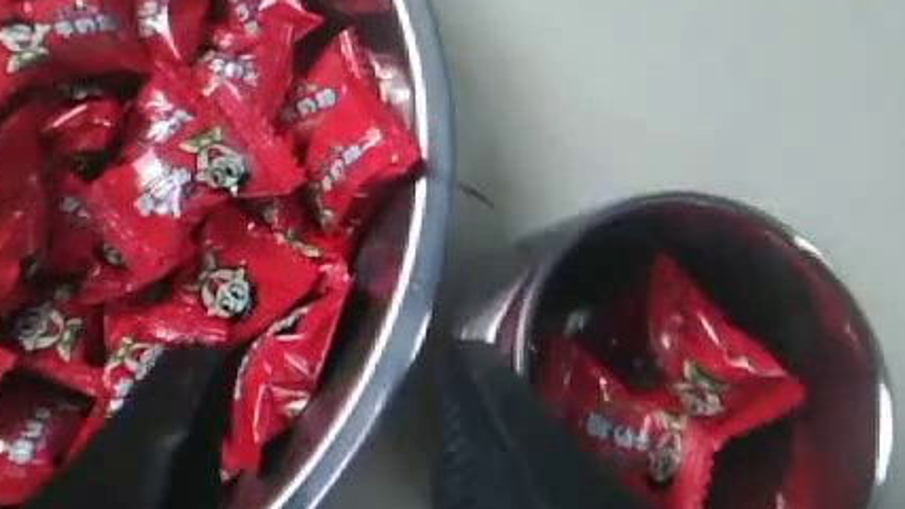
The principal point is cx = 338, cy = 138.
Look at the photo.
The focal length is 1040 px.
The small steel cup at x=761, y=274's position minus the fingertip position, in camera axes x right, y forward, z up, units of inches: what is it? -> (3.2, 3.0, 0.2)
